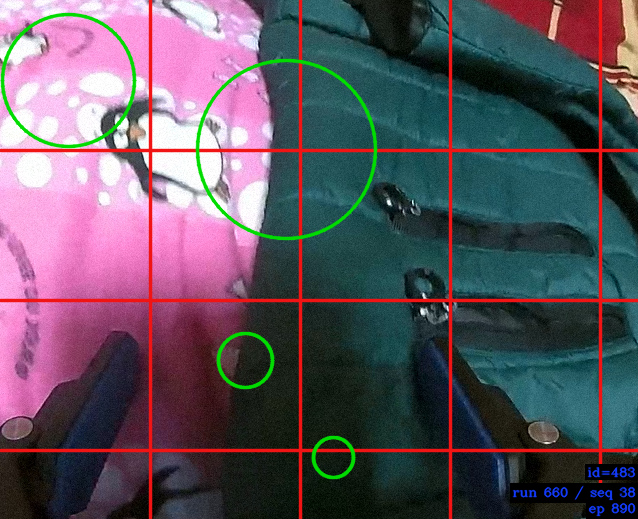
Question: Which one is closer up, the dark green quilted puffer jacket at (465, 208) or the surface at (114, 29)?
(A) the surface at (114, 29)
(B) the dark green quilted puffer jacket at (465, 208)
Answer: (B) the dark green quilted puffer jacket at (465, 208)

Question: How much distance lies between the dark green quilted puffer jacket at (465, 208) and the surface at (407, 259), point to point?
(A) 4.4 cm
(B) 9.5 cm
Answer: (A) 4.4 cm

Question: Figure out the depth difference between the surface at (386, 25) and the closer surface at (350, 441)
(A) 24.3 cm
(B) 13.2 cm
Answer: (B) 13.2 cm

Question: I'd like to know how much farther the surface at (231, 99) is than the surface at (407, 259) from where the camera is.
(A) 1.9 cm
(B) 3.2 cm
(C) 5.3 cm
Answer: (C) 5.3 cm

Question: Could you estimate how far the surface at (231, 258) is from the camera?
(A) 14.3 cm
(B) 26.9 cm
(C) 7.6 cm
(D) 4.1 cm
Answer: (A) 14.3 cm

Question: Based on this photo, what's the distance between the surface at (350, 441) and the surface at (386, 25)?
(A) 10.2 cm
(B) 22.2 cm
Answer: (B) 22.2 cm

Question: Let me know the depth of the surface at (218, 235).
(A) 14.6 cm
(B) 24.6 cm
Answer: (A) 14.6 cm

